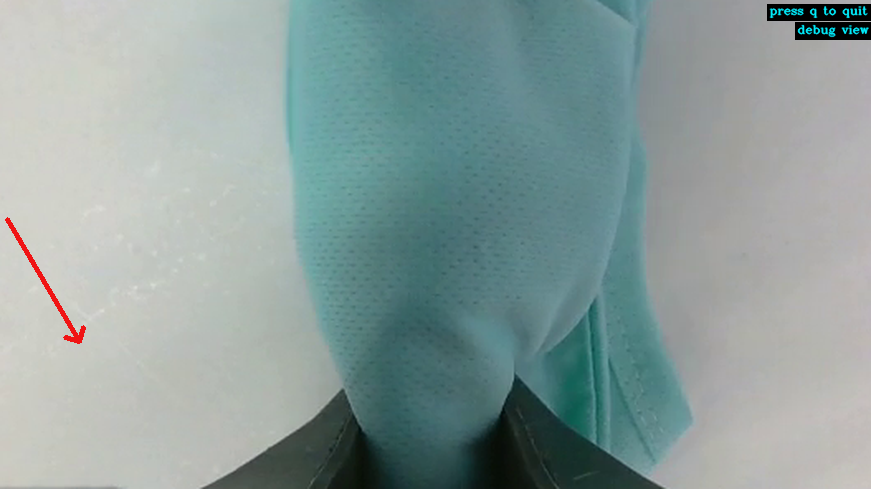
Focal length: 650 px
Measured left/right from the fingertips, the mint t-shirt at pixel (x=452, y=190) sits 3 millimetres to the right.
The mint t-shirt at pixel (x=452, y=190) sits 111 millimetres from the camera.
